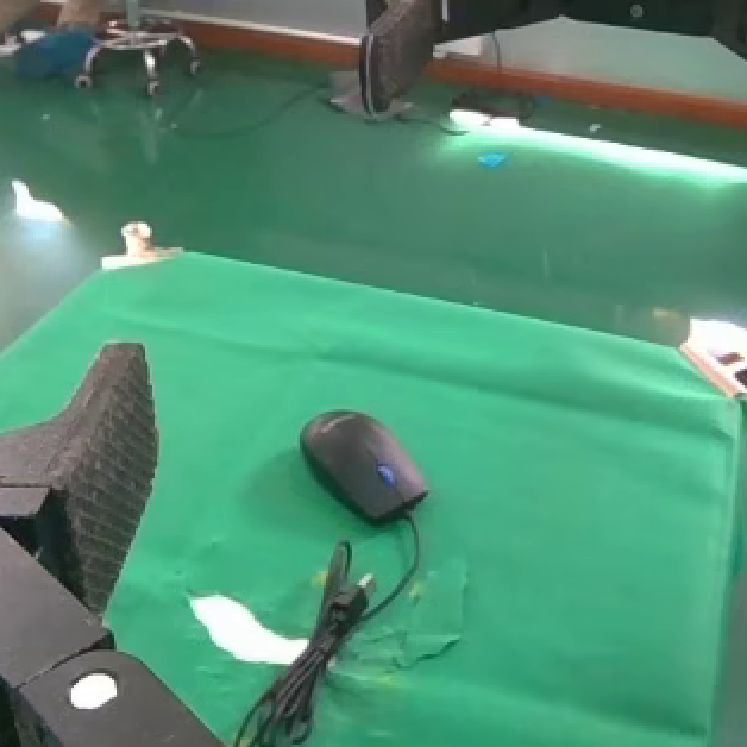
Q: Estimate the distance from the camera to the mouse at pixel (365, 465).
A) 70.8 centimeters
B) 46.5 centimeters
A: A) 70.8 centimeters
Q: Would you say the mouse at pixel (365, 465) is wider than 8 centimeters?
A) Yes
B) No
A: B) No
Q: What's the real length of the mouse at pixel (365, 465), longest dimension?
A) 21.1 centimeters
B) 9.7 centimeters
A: B) 9.7 centimeters
